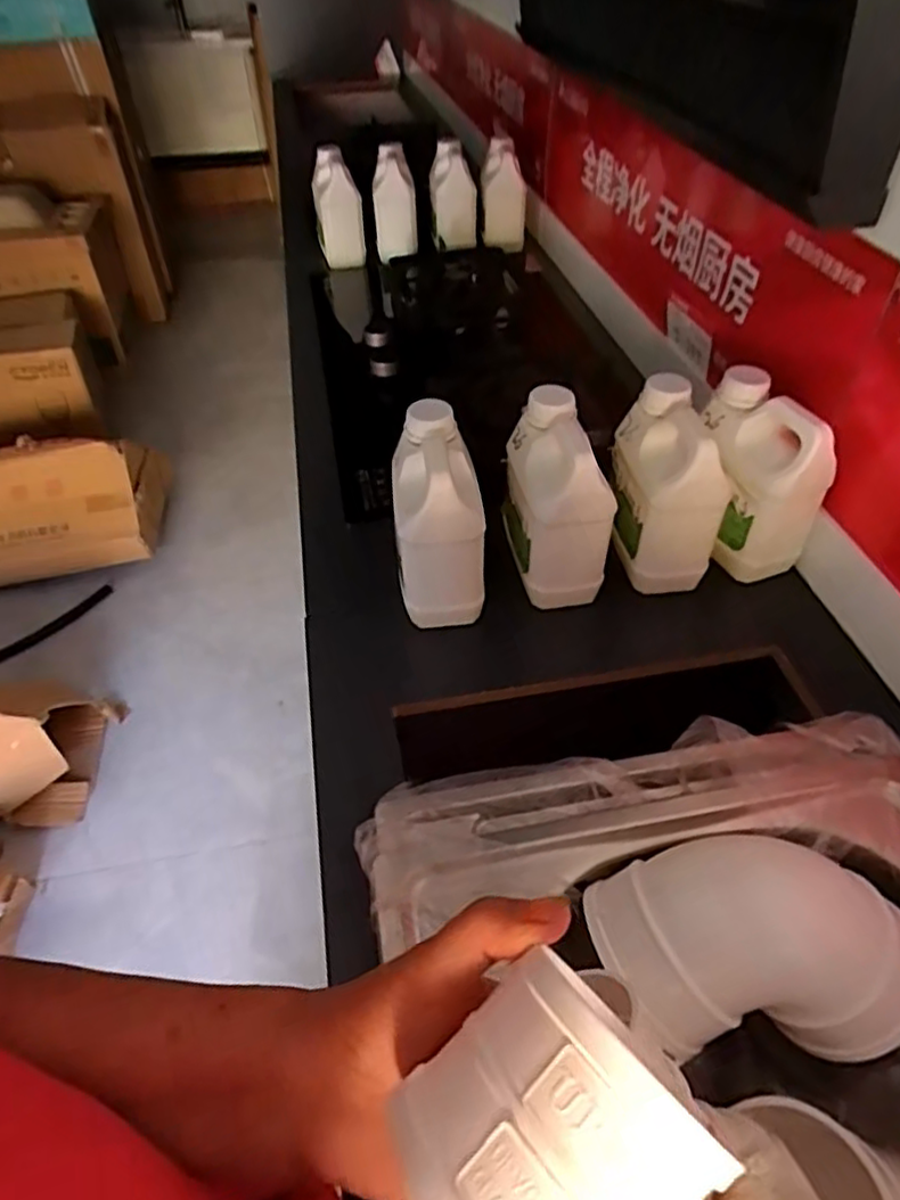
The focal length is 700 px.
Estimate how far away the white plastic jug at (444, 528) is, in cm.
66.5
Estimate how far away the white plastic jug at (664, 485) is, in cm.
67.6
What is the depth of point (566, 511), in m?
0.63
